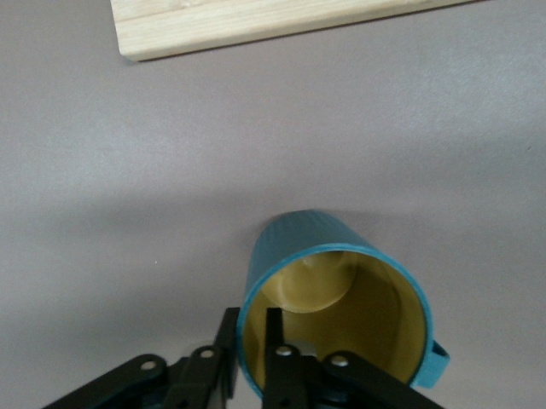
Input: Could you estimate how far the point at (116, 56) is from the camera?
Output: About 0.221 metres.
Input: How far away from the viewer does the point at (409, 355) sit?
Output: About 0.146 metres.
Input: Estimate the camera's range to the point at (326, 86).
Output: About 0.210 metres.
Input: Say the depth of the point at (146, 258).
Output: About 0.244 metres.
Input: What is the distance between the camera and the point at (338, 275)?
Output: About 0.219 metres.
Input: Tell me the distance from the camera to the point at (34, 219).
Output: About 0.249 metres.
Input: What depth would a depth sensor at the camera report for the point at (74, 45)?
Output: About 0.223 metres.
